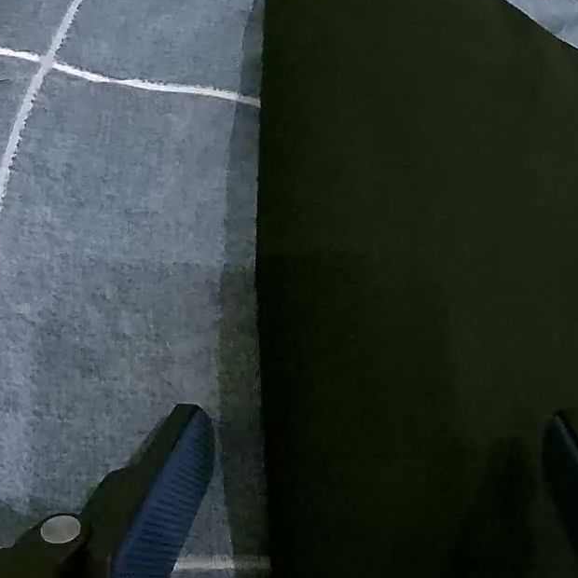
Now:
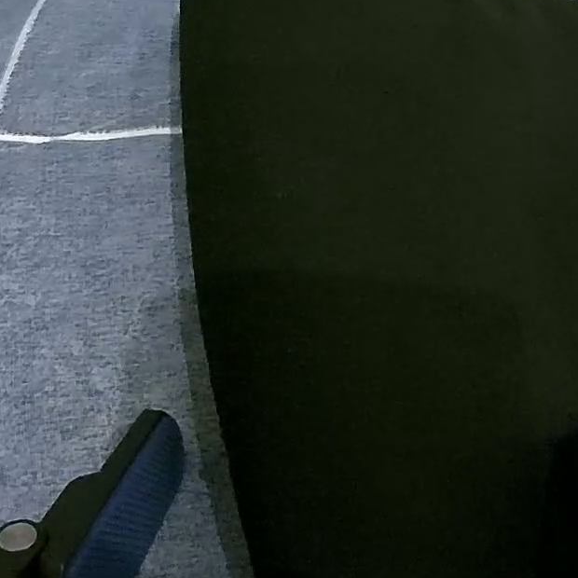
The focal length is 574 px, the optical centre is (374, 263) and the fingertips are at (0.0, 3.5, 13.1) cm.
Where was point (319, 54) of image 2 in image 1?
[392, 66]
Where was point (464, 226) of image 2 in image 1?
[496, 258]
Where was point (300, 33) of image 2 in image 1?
[377, 41]
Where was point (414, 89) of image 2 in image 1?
[472, 121]
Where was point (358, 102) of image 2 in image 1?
[421, 121]
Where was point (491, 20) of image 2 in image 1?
[558, 74]
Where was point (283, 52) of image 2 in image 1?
[360, 56]
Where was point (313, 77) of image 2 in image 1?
[384, 88]
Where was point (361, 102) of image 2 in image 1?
[424, 122]
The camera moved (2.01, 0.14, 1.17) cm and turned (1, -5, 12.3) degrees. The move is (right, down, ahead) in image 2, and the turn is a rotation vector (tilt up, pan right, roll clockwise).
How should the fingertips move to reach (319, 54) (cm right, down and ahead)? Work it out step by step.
Match in image 1: (392, 66)
Lens distortion: small
Corrected for the turn = (392, 66) rotated by (-1, 5, -12.3) degrees = (400, 72)
Shift in x = 400 − 319 = 81 px
Pixels from centre = 400 − 374 = 26 px
Depth = (focal length × move right − pixels from centre × move ahead) / shift = (574 × 2.01 − 26 × 1.17) / 81 = (1153.74 − 30.42) / 81 = 1123.32 / 81 = 13.9 cm
Right of the camera ≈ -1.4 cm
Down from the camera ≈ -5.3 cm
From the fingertips = (right, down, depth) − fingertips = (-1.4, -5.3, 13.9) − (0.0, 3.5, 13.1) = (-1.4, -8.8, 0.8) cm
If I closed now, would that point be between the fingertips? no
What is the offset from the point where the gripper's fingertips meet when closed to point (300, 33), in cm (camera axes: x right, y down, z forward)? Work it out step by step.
Match in image 1: (377, 41)
Lens distortion: significant, but it mostly cancels in the depth
Corrected for the turn = (377, 41) rotated by (-1, 5, -12.3) degrees = (381, 51)
Shift in x = 381 − 300 = 81 px
Pixels from centre = 381 − 374 = 7 px
Depth = (focal length × move right − pixels from centre × move ahead) / shift = (574 × 2.01 − 7 × 1.17) / 81 = (1153.74 − 8.19) / 81 = 1145.55 / 81 = 14.1 cm
Right of the camera ≈ -1.9 cm
Down from the camera ≈ -6.0 cm
From the fingertips = (right, down, depth) − fingertips = (-1.9, -6.0, 14.1) − (0.0, 3.5, 13.1) = (-1.9, -9.5, 1.0) cm
If I closed now, would that point be between the fingertips? no
